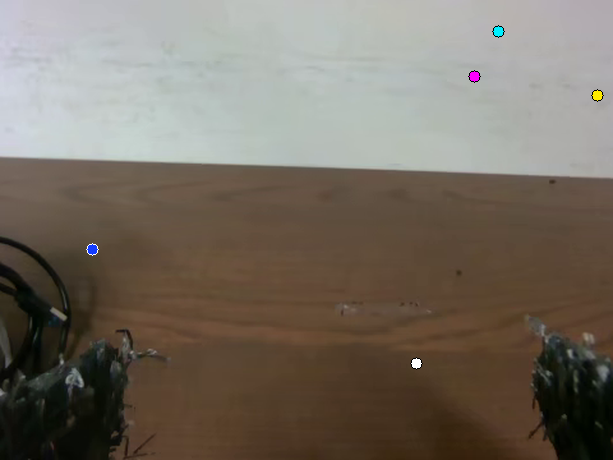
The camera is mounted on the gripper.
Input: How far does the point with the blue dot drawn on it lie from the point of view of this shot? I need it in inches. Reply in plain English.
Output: It's 17.0 inches away.
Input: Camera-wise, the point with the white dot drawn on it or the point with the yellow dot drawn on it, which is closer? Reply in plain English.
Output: Closer: the point with the white dot drawn on it
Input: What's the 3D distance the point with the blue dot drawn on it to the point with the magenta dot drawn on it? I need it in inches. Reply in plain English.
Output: Somewhere around 20.1 inches.
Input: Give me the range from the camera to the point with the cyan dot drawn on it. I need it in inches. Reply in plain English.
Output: About 20.3 inches.
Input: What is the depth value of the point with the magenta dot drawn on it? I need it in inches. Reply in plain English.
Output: I'd say 21.4 inches.
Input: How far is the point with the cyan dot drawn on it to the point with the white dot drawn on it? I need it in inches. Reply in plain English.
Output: Best guess: 17.3 inches.
